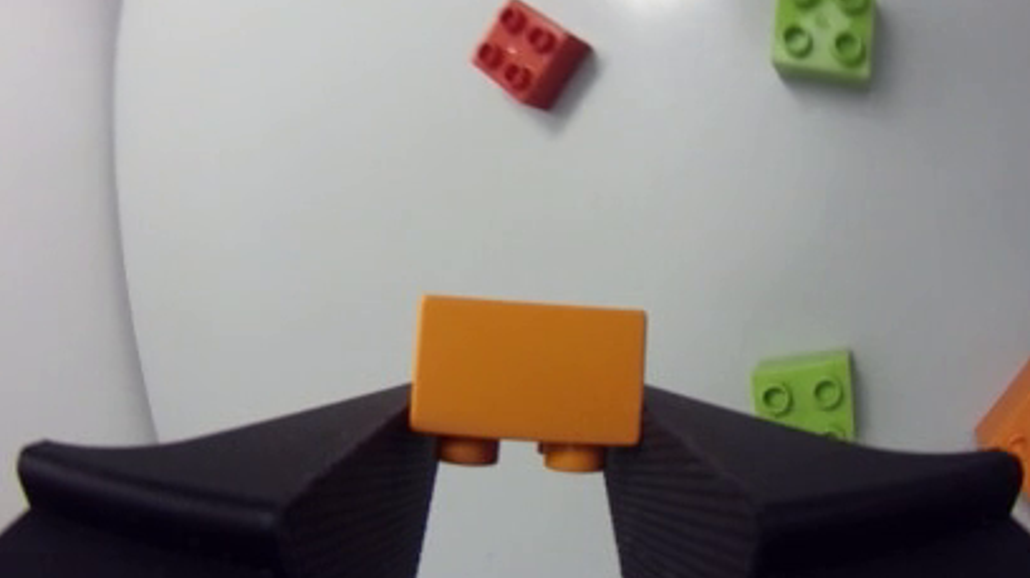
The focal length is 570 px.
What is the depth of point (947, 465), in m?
0.039
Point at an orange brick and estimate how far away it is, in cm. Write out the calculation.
Location: (528, 364)
Edges: (413, 377), (642, 393)
Span in pixels = √((642 - 413)² + (393 - 377)²) = 230 px
Real span ≈ 3.2 cm
Distance = focal length × real span / span in pixels = 570 × 3.2 / 230 = 7.9 cm
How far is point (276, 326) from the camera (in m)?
0.327
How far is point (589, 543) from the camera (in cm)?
21.1
